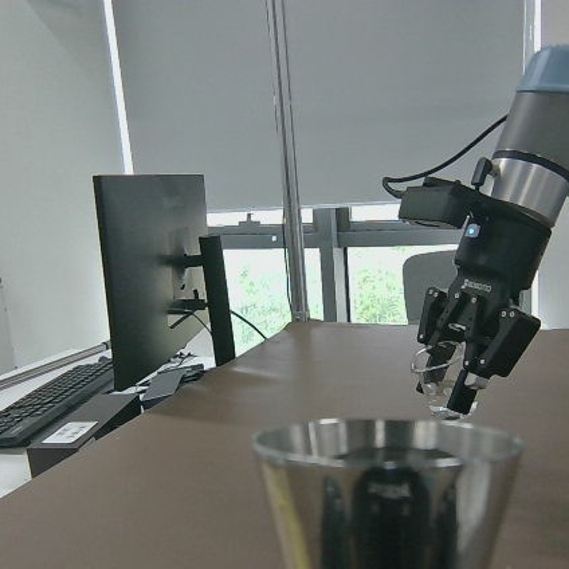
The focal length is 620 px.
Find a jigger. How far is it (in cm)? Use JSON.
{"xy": [387, 506], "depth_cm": 19.6}
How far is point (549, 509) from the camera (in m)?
0.61
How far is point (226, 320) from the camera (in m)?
1.17
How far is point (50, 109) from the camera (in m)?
2.41
